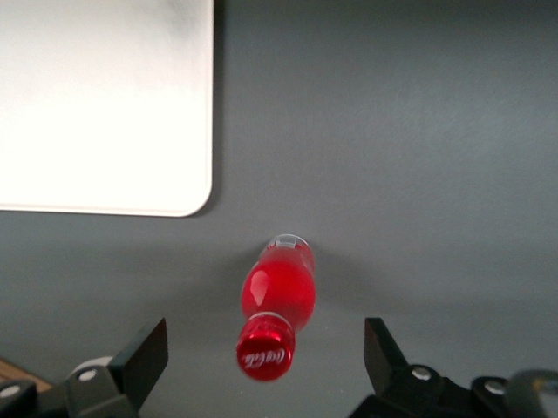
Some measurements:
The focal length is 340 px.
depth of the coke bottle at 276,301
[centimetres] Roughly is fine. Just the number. 19
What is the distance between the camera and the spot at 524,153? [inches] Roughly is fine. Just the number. 13
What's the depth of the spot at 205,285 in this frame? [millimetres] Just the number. 341
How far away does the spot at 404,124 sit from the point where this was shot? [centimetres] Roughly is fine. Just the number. 32
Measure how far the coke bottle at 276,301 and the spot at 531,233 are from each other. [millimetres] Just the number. 282
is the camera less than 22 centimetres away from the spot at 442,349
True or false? False
